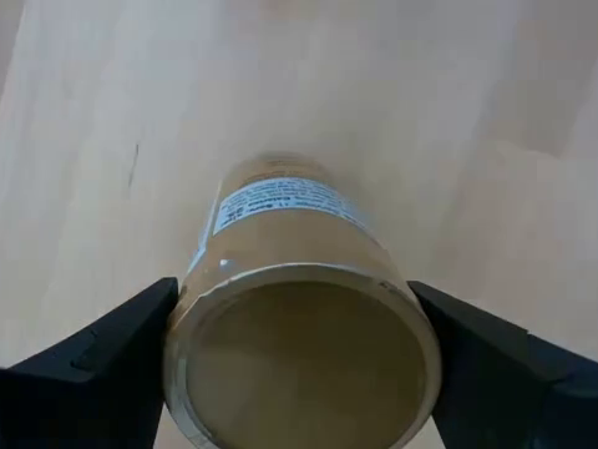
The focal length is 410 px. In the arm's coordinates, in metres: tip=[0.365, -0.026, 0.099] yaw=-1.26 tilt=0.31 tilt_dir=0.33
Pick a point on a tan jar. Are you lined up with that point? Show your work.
Tan jar: pixel (299, 337)
Going straight down, the gripper lands at: (278, 299)
Gap right in the image ≈ 0.003 m
Gap up in the image ≈ -0.004 m
Image right, in the arm's axes = (cos(yaw), sin(yaw)) = (cos(-1.26), sin(-1.26)) = (0.306, -0.952)
Image up, in the arm's axes = (-sin(yaw), cos(yaw)) = (0.952, 0.306)
Move = gap right * image right + gap up * image up = 0.003 * (0.306, -0.952) + (-0.004) * (0.952, 0.306) = (-0.003, -0.004) m
New position = tip + move = (0.365, -0.026) + (-0.003, -0.004) = (0.362, -0.030) m
Distance to move = sqrt((-0.003)^2 + (-0.004)^2) = 0.005 m
Lined up (within 0.02 m)? 0.005 < 0.02, so yes
